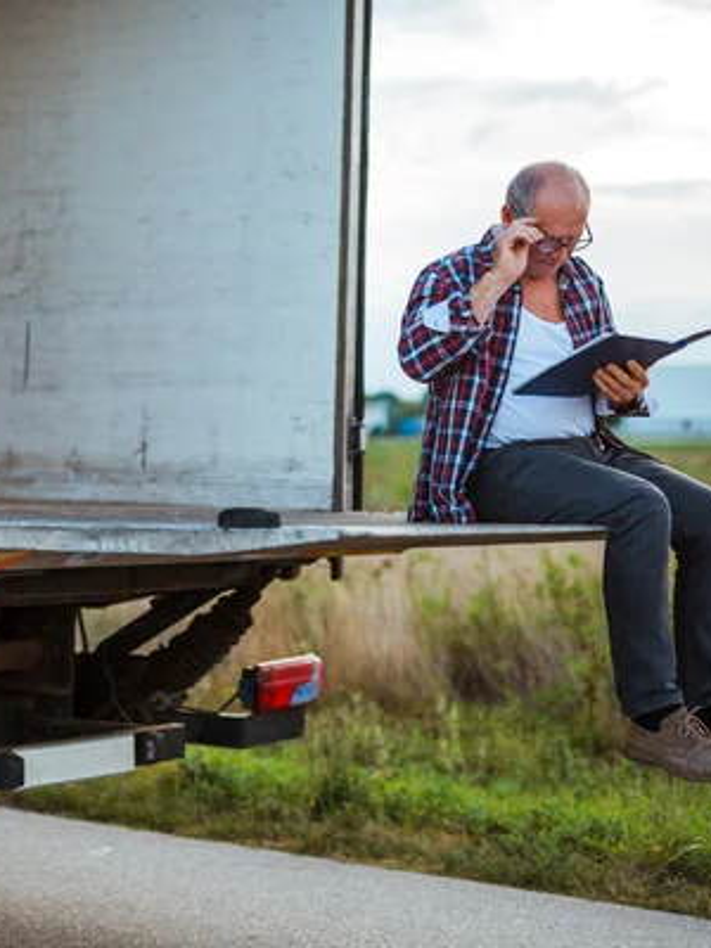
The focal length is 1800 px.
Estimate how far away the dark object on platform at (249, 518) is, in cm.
413.7
